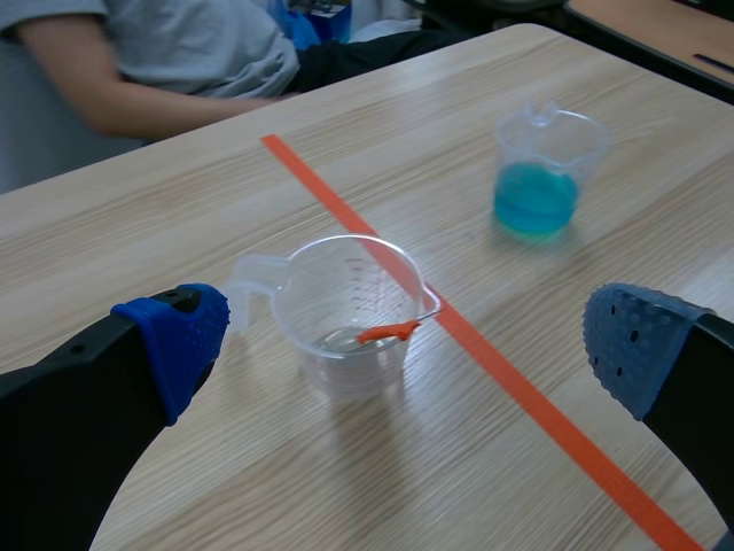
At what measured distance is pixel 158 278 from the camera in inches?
15.31

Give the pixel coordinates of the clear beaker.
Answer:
(351, 317)

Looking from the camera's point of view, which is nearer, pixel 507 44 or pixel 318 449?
pixel 318 449

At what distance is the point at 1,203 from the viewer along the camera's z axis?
44.8cm

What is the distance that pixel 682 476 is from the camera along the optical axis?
0.288 metres

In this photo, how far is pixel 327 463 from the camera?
0.958ft

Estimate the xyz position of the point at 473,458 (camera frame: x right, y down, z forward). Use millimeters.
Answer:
(67, 114, 295)

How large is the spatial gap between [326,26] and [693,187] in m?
1.938

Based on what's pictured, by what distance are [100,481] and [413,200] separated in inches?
16.15

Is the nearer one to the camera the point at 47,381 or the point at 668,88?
the point at 47,381

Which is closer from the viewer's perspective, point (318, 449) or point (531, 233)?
point (318, 449)

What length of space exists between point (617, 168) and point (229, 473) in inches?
19.27

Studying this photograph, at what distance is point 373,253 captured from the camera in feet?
0.981

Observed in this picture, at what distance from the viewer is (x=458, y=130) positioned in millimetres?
539

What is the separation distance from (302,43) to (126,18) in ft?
4.208

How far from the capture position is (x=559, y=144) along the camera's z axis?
0.427m

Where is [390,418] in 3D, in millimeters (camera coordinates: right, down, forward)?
(14, 92, 312)

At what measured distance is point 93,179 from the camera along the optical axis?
1.555 ft
